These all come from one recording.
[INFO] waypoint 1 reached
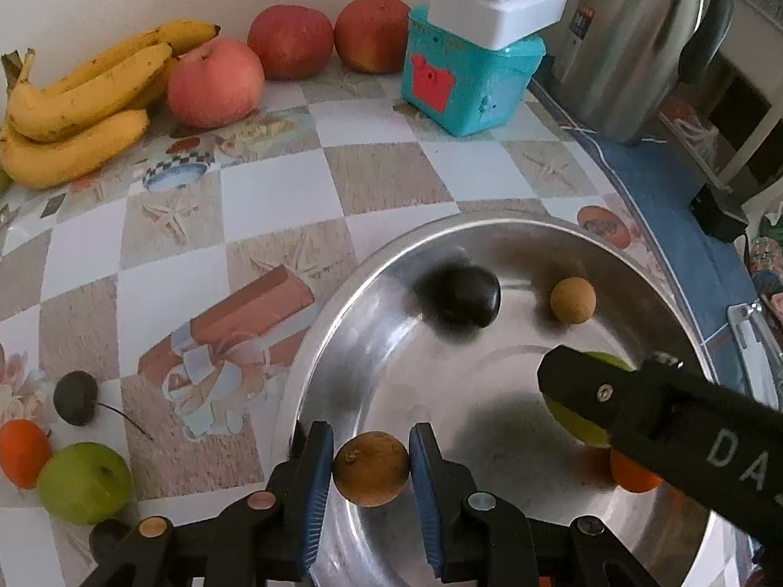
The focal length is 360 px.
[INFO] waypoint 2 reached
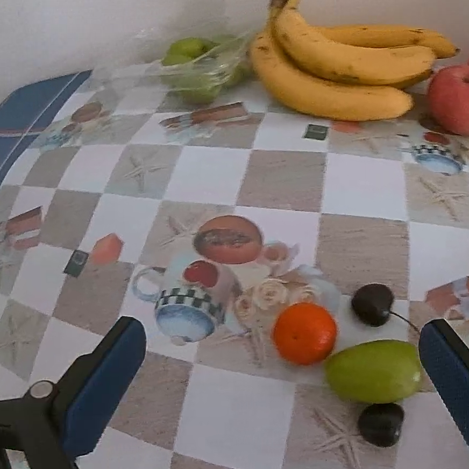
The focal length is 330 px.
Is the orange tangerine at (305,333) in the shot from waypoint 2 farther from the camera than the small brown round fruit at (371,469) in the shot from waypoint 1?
yep
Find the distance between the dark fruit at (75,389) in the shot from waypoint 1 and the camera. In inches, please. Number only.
5.2
